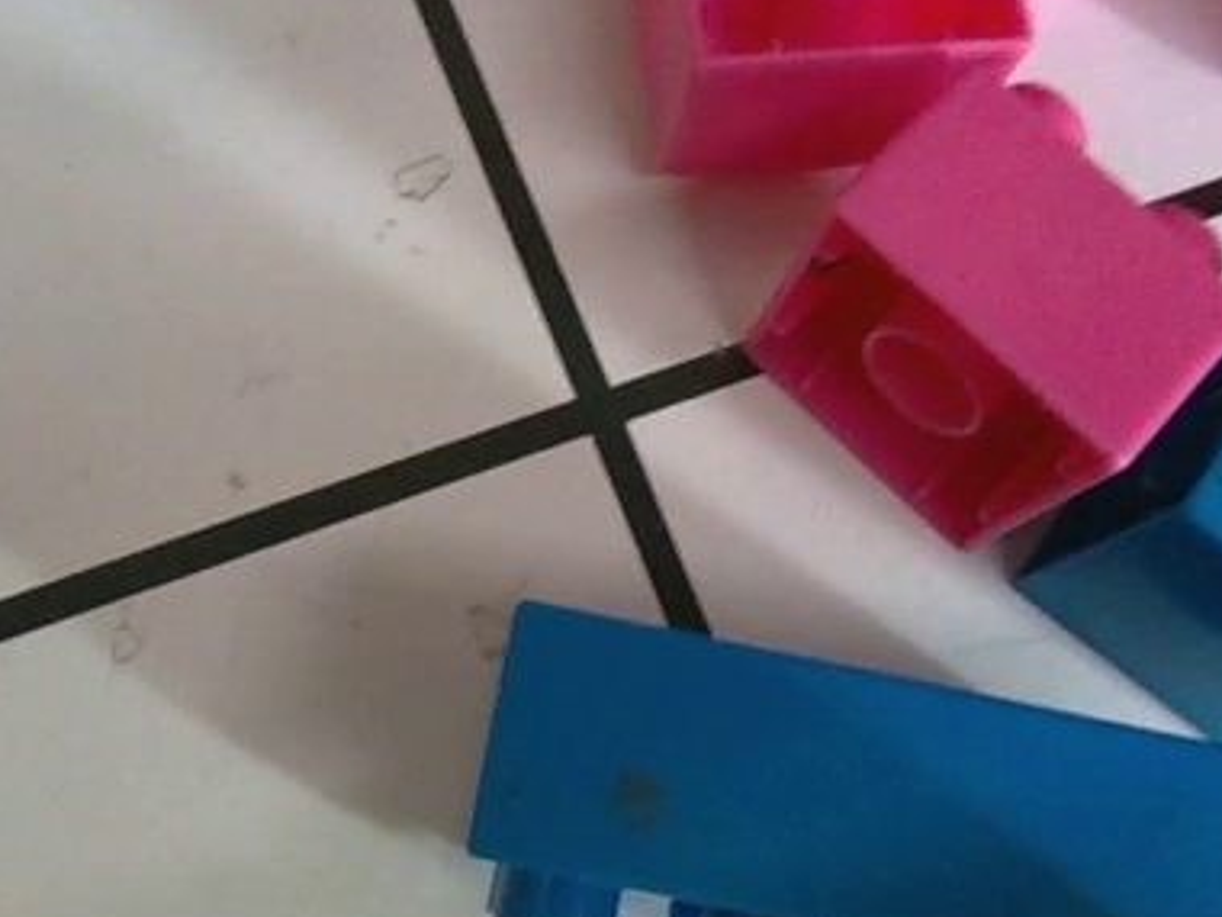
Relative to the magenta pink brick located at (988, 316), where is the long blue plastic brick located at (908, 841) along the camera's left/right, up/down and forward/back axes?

left by 0.9 cm / down by 4.0 cm / back by 0.8 cm

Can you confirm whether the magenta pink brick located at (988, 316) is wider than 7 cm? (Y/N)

N

